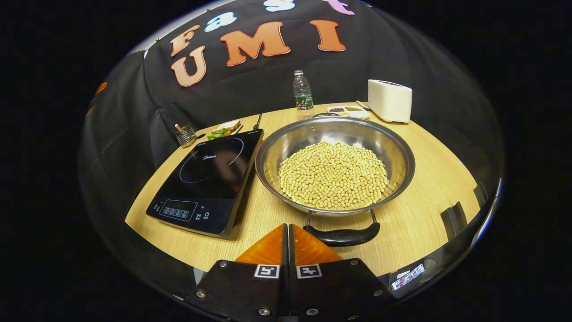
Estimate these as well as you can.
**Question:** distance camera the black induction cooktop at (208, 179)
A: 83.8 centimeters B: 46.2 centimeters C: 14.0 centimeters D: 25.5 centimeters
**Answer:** D

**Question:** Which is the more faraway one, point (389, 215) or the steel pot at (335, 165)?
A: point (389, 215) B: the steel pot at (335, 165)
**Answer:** B

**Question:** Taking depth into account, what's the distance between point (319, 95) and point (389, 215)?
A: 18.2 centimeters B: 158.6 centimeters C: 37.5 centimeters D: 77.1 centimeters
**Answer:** D

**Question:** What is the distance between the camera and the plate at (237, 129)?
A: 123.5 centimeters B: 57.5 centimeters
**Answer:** B

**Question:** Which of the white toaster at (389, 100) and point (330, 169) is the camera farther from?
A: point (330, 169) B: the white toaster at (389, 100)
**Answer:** B

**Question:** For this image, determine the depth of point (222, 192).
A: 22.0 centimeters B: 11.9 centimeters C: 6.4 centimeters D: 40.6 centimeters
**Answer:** A

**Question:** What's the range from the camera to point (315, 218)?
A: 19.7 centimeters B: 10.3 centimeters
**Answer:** A

